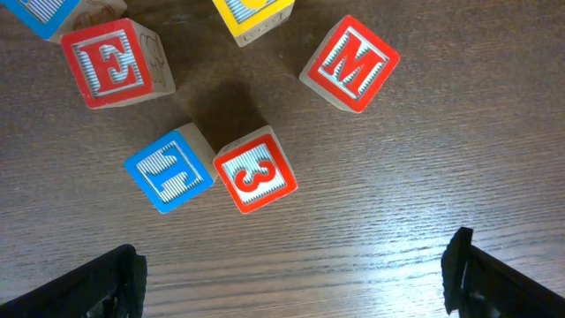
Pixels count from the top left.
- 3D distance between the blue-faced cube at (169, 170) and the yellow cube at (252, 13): 7.6 centimeters
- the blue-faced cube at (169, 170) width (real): 3.7 centimeters
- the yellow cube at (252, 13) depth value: 11.6 centimeters
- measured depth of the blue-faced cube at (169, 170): 12.9 centimeters
